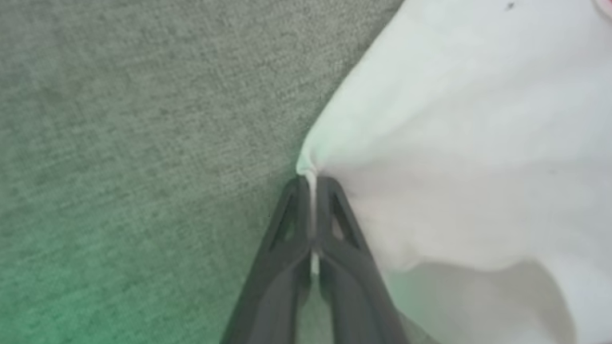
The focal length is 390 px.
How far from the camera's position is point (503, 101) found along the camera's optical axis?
107 mm

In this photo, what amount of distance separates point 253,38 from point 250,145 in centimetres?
2.4

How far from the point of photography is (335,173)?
3.76 inches

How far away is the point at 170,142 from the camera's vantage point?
0.086 metres

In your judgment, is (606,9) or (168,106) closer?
(168,106)

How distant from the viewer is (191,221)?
89 mm

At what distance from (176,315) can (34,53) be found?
6.3 centimetres

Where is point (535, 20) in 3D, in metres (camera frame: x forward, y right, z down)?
(0.106, 0.066, -0.044)

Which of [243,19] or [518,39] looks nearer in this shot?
[243,19]

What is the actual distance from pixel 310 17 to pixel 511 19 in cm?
6.0

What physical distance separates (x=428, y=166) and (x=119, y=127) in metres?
0.075

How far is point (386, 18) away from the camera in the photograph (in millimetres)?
94

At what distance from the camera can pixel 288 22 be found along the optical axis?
88 mm

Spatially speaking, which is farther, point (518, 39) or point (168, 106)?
point (518, 39)

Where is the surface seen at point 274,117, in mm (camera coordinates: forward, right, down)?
(90, -7, -12)

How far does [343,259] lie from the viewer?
73mm

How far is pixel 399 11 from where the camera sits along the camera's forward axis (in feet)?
0.312

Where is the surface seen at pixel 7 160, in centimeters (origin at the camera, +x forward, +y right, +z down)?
(7.9, -5.9, -0.2)

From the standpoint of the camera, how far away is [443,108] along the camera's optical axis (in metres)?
0.104

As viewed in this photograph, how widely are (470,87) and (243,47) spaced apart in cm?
6.2

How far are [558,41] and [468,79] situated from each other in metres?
0.033
